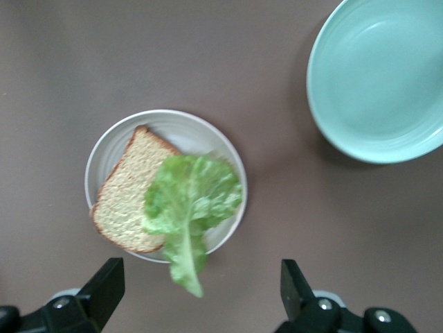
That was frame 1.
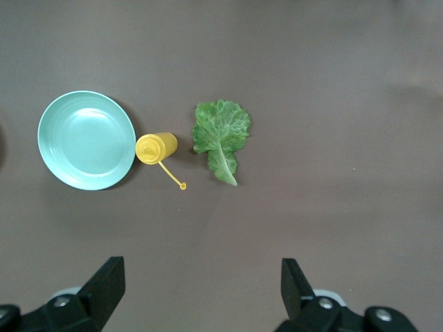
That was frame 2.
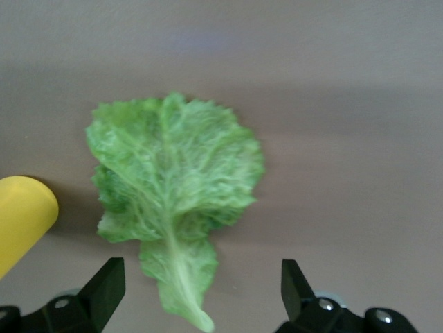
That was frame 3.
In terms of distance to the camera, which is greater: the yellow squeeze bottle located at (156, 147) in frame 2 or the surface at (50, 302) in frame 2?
the yellow squeeze bottle located at (156, 147) in frame 2
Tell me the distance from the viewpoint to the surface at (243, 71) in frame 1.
0.315 m
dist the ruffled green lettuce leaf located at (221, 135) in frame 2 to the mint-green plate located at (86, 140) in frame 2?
0.280 m
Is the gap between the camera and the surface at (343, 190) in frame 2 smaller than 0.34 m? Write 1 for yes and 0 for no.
0
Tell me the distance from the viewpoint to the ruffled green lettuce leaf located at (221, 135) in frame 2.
0.527 m
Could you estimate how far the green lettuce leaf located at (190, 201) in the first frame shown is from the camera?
0.315 m
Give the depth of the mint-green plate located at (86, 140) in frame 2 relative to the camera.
0.550 m
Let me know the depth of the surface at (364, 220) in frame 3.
0.210 m
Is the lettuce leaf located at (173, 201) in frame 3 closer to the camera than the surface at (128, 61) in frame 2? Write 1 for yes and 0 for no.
1
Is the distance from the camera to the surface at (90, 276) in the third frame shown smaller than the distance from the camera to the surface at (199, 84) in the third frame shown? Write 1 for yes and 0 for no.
0
